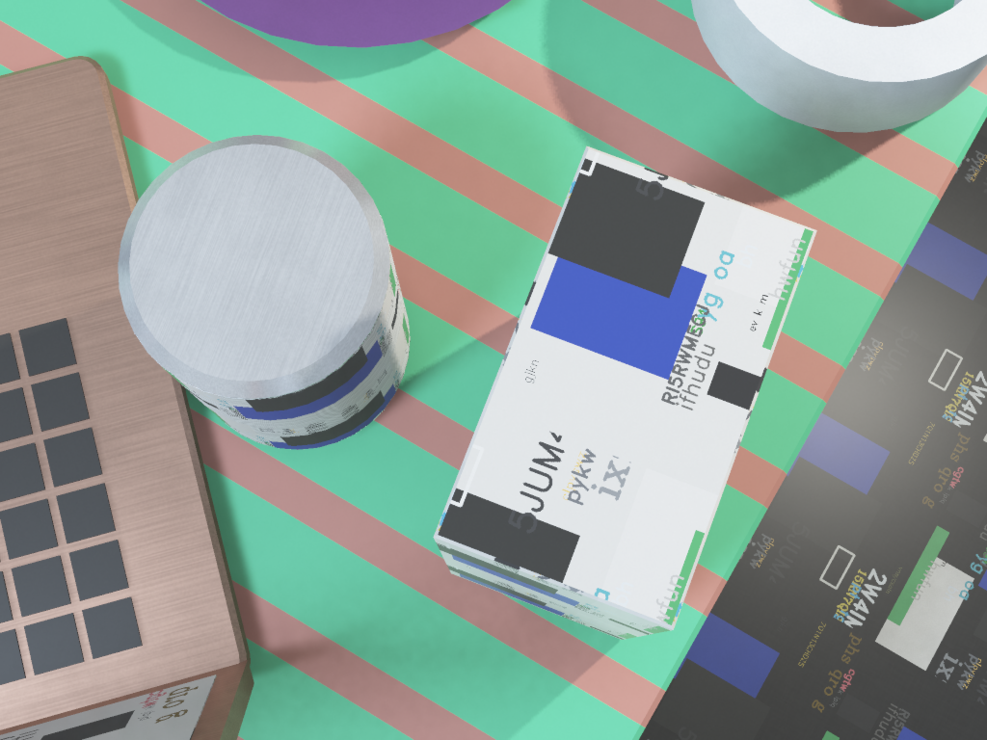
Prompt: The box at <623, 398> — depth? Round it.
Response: From the lens, the box at <623, 398> is about 37 cm away.

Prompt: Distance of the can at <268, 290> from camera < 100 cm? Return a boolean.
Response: True

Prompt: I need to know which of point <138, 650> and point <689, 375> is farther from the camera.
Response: As for point <138, 650> and point <689, 375>, the farther away is point <138, 650>.

